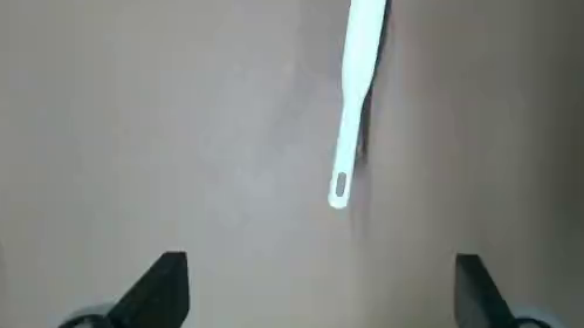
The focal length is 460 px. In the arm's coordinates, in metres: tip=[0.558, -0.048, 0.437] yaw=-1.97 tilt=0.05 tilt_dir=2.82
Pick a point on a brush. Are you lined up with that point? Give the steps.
Brush: pixel (357, 81)
Spot straight below the gripper: (345, 99)
Offset right in the image ≈ 0.014 m
Offset up in the image ≈ 0.022 m
Image right, in the arm's axes = (cos(yaw), sin(yaw)) = (cos(-1.97), sin(-1.97)) = (-0.389, -0.921)
Image up, in the arm's axes = (-sin(yaw), cos(yaw)) = (0.921, -0.389)
Move = offset right · image right + offset up · image up = 0.014 · (-0.389, -0.921) + 0.022 · (0.921, -0.389) = (0.015, -0.021) m
New position = tip + move = (0.558, -0.048) + (0.015, -0.021) = (0.573, -0.069) m
Distance to move = √(0.015² + (-0.021)²) = 0.026 m
Lined up (within 0.02 m)? 0.026 ≥ 0.02, so no
